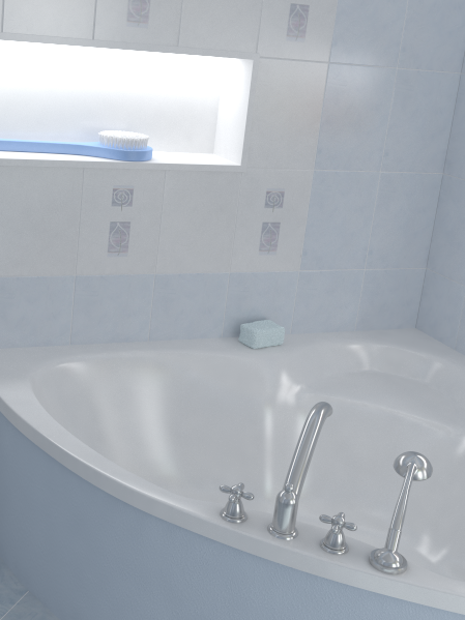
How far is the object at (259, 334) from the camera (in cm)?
291.9
